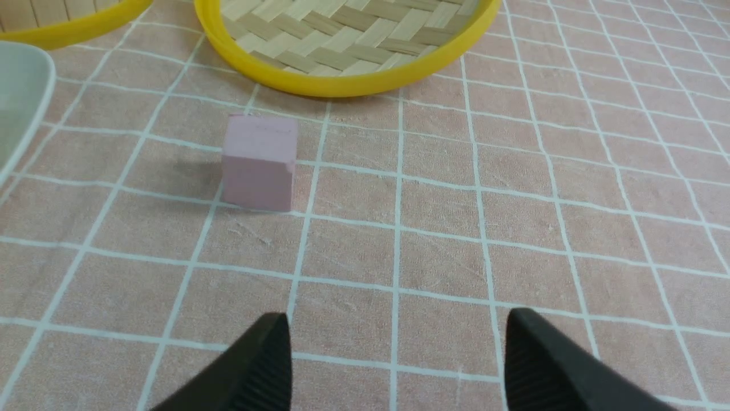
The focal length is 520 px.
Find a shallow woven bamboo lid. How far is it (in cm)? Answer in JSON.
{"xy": [317, 37], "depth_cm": 37.2}
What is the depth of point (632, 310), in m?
0.264
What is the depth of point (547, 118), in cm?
36.9
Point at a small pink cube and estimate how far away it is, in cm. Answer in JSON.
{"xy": [259, 144], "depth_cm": 25.3}
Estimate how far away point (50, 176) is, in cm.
26.6
